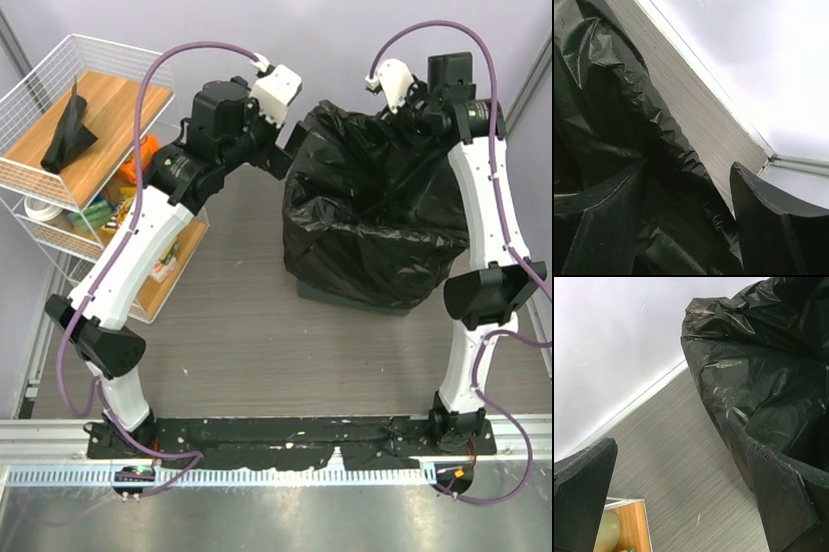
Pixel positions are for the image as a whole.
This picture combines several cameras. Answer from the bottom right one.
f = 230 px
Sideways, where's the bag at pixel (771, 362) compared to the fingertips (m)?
right: 0.095 meters

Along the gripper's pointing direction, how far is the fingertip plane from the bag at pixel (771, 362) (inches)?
4.5 inches

